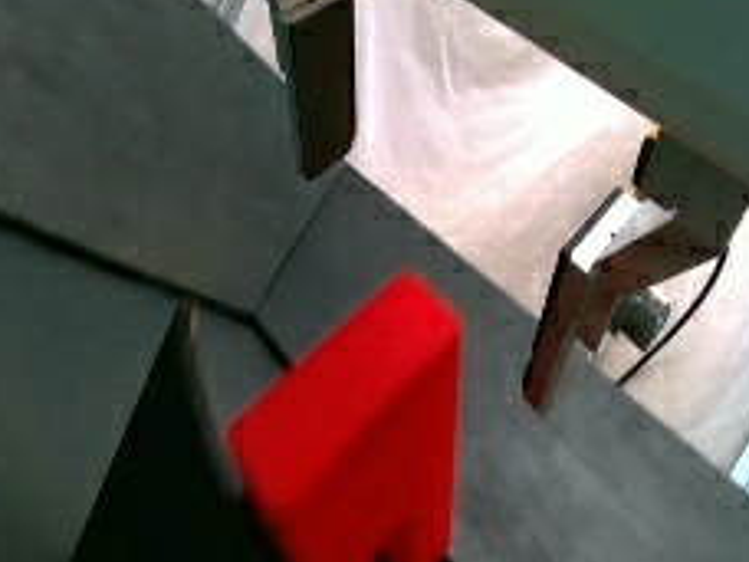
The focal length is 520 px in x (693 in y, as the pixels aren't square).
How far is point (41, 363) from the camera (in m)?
0.233
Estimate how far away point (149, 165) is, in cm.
38.4
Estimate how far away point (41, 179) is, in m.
0.318
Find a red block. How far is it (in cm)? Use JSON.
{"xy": [349, 461], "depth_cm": 12.9}
